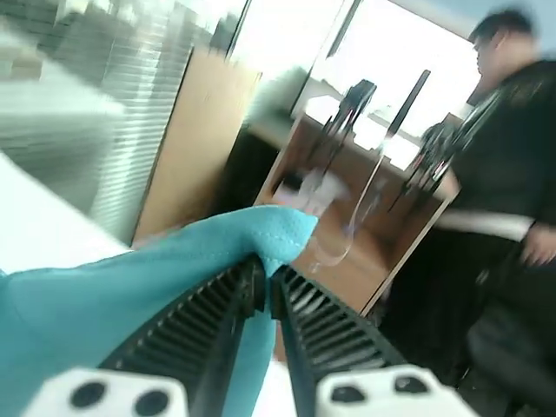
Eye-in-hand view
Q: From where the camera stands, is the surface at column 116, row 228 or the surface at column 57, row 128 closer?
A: the surface at column 57, row 128
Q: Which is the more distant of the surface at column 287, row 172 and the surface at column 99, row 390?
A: the surface at column 287, row 172
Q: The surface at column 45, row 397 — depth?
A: 68 millimetres
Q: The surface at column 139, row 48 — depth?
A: 1164 millimetres
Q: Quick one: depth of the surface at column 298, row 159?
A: 1794 millimetres
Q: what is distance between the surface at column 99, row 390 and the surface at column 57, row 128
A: 1135 millimetres
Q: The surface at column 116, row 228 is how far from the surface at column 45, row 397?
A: 1618 millimetres
